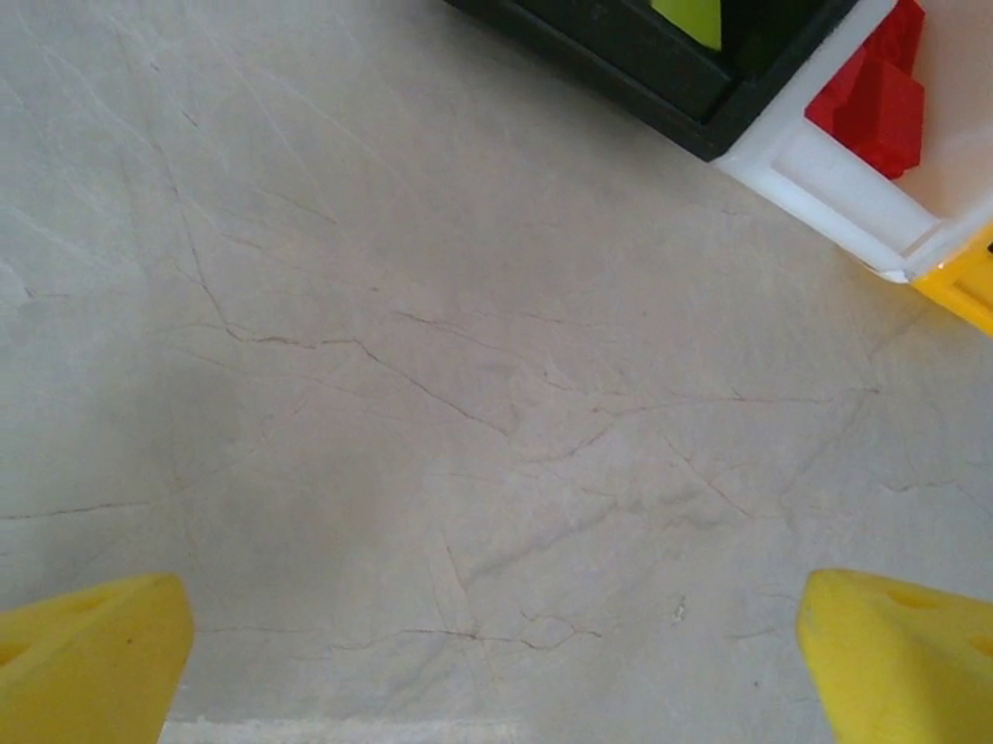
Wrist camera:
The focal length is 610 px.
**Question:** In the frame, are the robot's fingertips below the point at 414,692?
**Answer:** No.

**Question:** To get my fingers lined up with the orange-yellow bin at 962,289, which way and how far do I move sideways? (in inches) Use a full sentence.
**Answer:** Relative to the jaws, the side-to-side position of the orange-yellow bin at 962,289 is 8.3 inches right.

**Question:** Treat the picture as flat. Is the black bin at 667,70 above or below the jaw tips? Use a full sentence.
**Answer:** In the picture, the black bin at 667,70 is above the jaw tips.

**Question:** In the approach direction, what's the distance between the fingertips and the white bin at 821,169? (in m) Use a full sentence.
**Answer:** Projected onto the approach axis, the distance from the fingertips to the white bin at 821,169 comes to 0.162 meters.

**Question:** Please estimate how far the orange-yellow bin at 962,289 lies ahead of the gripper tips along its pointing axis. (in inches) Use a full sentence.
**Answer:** The remaining forward travel before the fingers are even with the orange-yellow bin at 962,289 is 7.4 inches.

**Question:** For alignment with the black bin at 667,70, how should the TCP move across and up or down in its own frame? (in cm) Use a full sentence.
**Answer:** To line the gripper up with the black bin at 667,70 in its own frame, it should move 5.7 centimeters right and 7.5 centimeters up.

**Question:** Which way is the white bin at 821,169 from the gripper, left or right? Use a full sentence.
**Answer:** In the photo, the white bin at 821,169 is found to the right of the gripper.

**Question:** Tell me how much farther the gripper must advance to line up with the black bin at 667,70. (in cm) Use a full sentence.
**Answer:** Ignoring sideways offset, the black bin at 667,70 is ahead of the fingertips along the approach axis by 14.7 centimeters.

